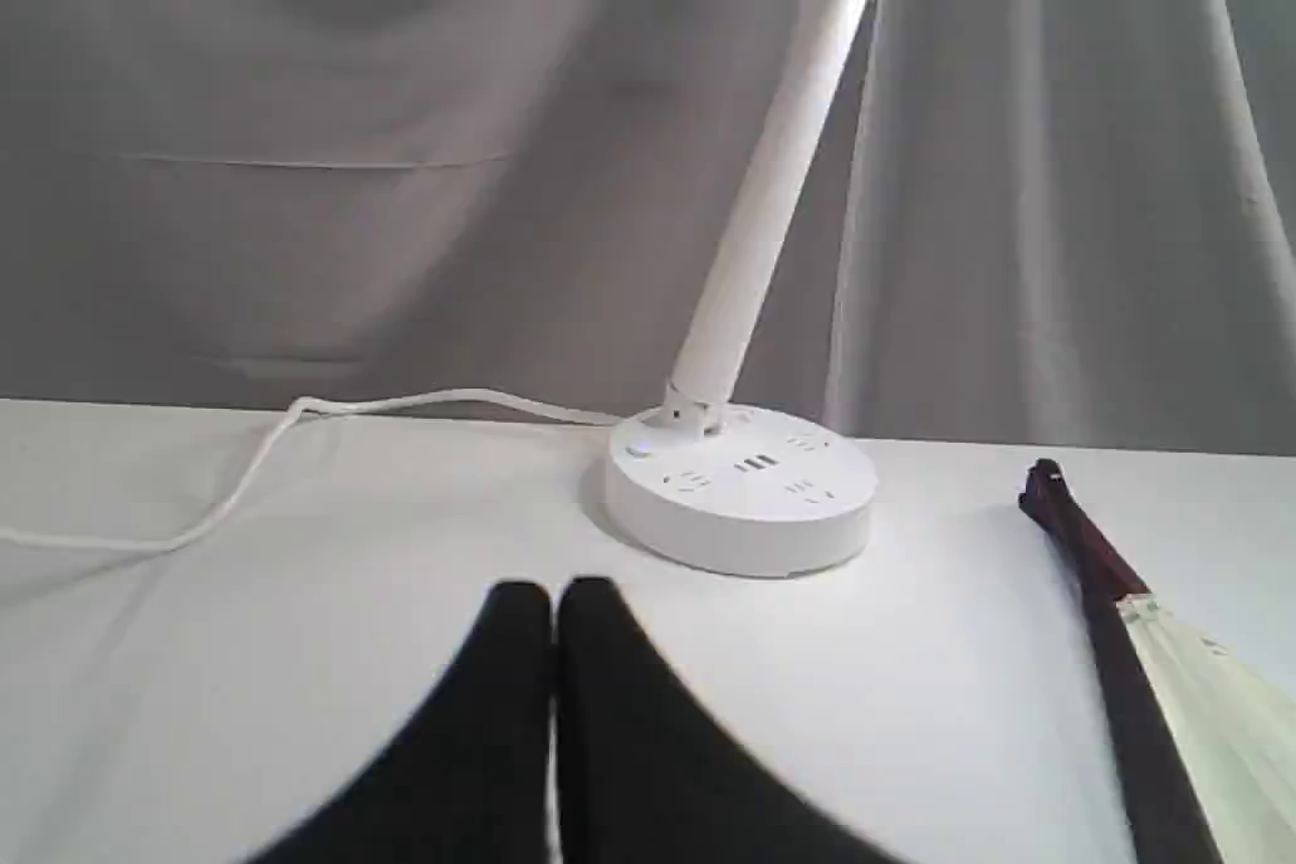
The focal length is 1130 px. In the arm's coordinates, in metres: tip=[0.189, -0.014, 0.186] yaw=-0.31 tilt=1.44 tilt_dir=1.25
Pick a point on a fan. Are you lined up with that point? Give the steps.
Fan: at (1144, 704)
Spot straight below the gripper: below the image
Gap right in the image ~ 0.261 m
Gap up in the image ~ 0.255 m
Image right, in the arm's axes = (cos(yaw), sin(yaw)) = (cos(-0.31), sin(-0.31)) = (0.952, -0.305)
Image up, in the arm's axes = (-sin(yaw), cos(yaw)) = (0.305, 0.952)
Move = gap right * image right + gap up * image up = 0.261 * (0.952, -0.305) + 0.255 * (0.305, 0.952) = (0.326, 0.163) m
New position = tip + move = (0.189, -0.014) + (0.326, 0.163) = (0.515, 0.149) m
Length of the move = sqrt(0.326**2 + 0.163**2) = 0.364 m
Lined up (within 0.02 m)? 0.364 >= 0.02, so no
